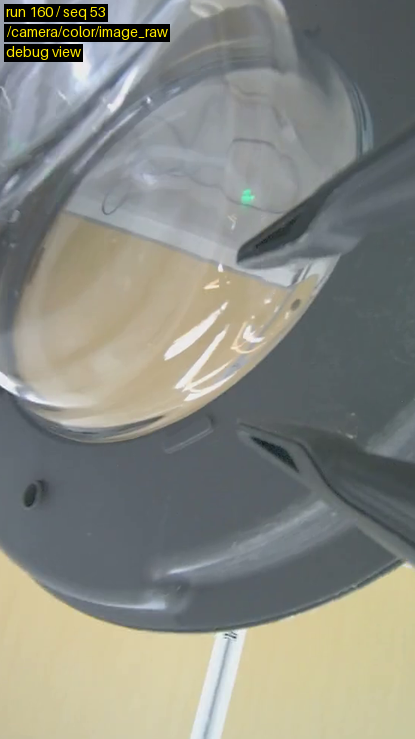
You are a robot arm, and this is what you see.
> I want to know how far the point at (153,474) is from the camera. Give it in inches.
7.2 inches, roughly.
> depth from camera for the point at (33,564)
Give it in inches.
It's roughly 7.8 inches from the lens.
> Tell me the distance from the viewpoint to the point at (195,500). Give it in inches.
Somewhere near 6.6 inches.
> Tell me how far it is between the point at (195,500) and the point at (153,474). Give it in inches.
Around 1.0 inches.
